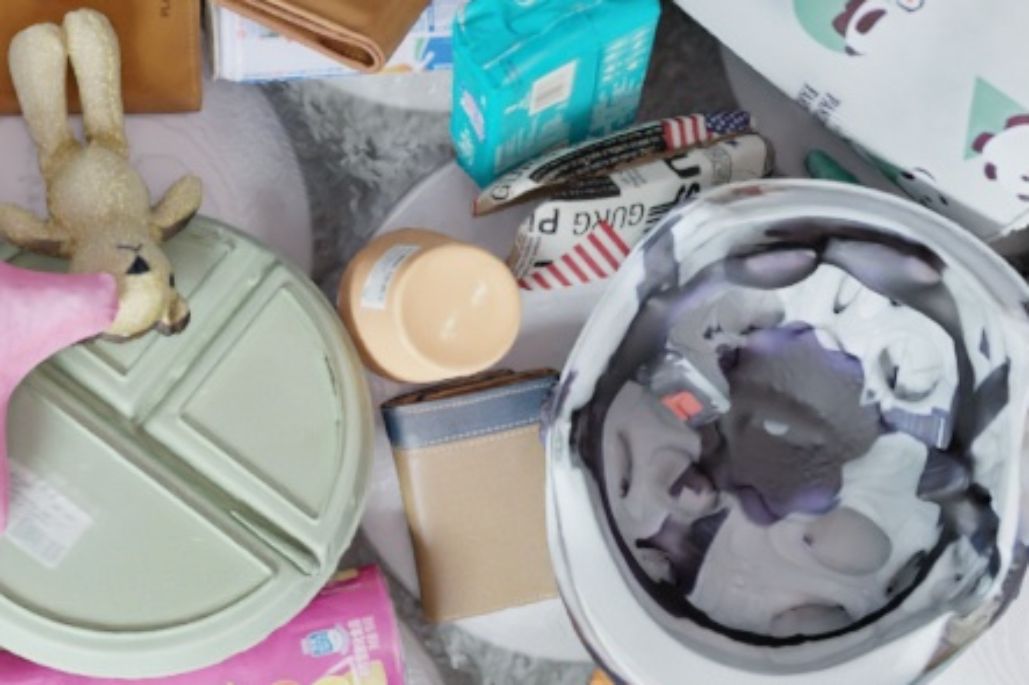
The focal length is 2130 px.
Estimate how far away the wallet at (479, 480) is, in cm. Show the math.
Opposite edges: (468, 380), (468, 620)
Actual size ≈ 11.8 cm
Size in pixels = 620 - 380 = 240 px
Distance = focal length * actual size / size in pixels = 2130 * 11.8 / 240 = 104.7 cm
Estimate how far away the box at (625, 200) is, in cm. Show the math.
Opposite edges: (507, 260), (746, 114)
Actual size ≈ 13.5 cm
Size in pixels = sqrt((746 - 507)^2 + (260 - 114)^2) = 280 px
Distance = focal length * actual size / size in pixels = 2130 * 13.5 / 280 = 102.7 cm
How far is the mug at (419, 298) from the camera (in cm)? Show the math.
Opposite edges: (338, 307), (522, 307)
Actual size ≈ 8.6 cm
Size in pixels = 522 - 338 = 184 px
Distance = focal length * actual size / size in pixels = 2130 * 8.6 / 184 = 99.6 cm
